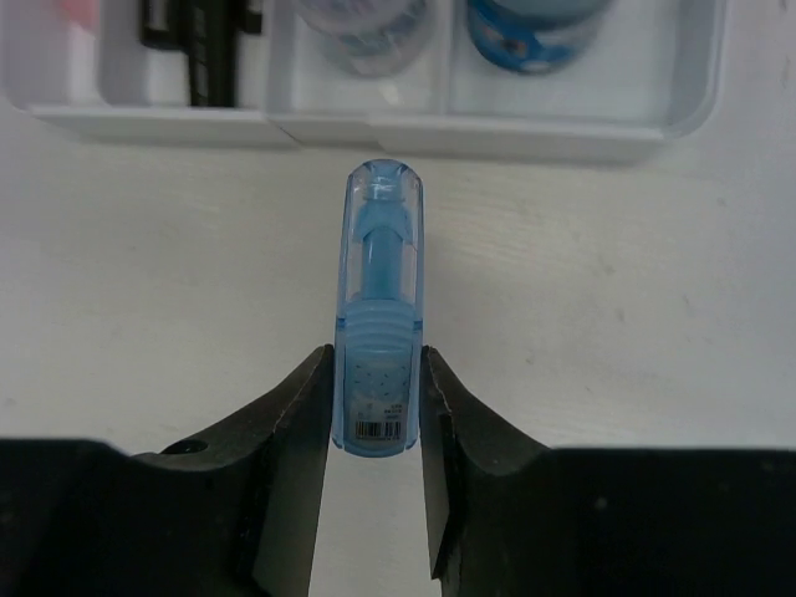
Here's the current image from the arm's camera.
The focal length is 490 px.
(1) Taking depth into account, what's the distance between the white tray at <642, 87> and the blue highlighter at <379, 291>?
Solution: Roughly 17.6 cm.
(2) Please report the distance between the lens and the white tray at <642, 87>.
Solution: Its depth is about 22.2 cm.
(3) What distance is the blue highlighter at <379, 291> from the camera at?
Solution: It's about 13.2 cm away.
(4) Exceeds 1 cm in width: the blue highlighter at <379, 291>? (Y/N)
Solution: Y.
